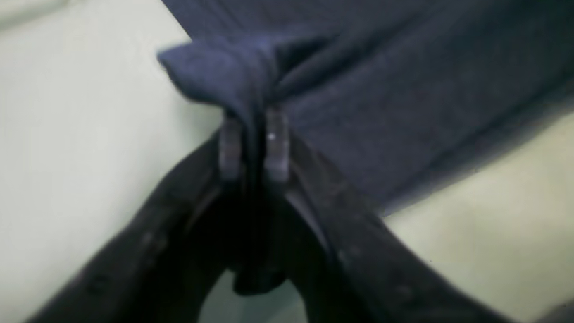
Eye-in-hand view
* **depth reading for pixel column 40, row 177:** 17.0 centimeters
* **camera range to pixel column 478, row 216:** 19.1 centimeters
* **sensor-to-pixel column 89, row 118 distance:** 17.6 centimeters
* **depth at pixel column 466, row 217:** 19.0 centimeters
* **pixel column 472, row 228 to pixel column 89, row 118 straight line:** 19.0 centimeters
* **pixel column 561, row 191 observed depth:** 19.7 centimeters
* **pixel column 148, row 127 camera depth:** 17.8 centimeters
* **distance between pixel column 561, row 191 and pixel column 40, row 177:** 25.1 centimeters
